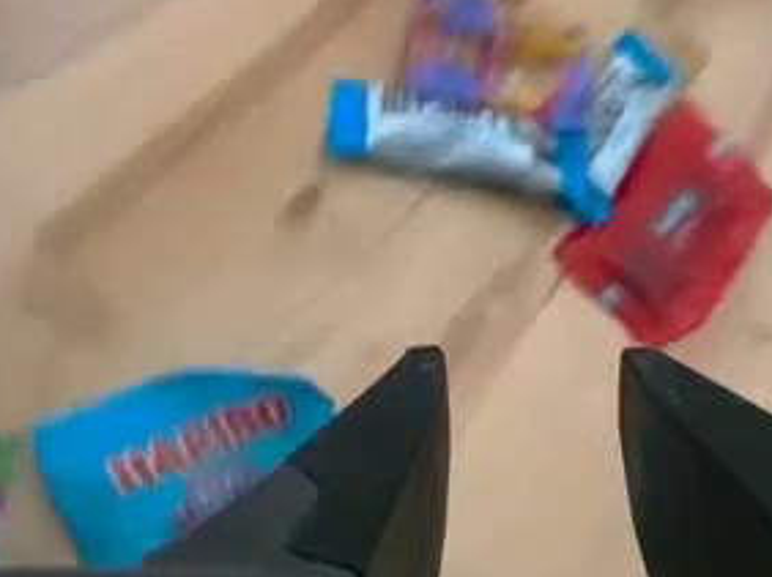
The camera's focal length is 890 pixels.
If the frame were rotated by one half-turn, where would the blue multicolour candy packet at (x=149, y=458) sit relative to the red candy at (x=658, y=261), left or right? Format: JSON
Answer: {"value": "right"}
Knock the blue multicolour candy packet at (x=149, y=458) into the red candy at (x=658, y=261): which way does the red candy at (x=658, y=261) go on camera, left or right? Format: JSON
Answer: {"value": "right"}
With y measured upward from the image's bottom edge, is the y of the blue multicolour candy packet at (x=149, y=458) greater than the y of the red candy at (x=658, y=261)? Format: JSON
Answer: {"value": "no"}
